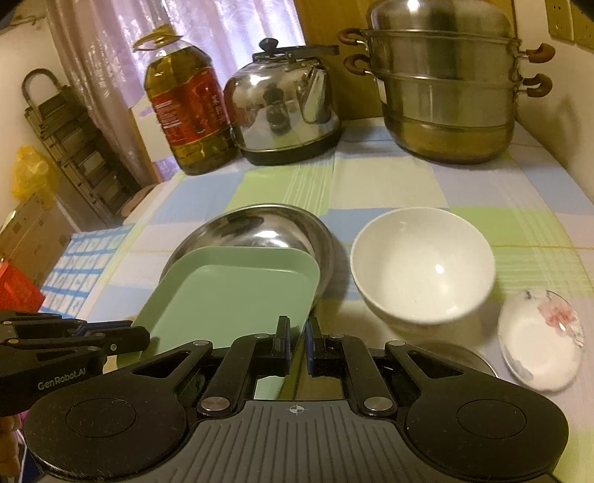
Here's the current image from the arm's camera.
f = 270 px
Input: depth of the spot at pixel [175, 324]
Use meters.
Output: 0.185 m.
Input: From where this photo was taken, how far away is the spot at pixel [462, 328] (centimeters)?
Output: 21.8 cm.
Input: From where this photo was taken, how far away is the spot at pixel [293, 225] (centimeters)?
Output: 34.3 cm.
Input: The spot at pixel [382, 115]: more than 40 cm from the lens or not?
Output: Yep.
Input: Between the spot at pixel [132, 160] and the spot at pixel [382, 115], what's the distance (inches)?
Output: 80.0 in.
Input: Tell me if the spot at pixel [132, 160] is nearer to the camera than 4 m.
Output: Yep.
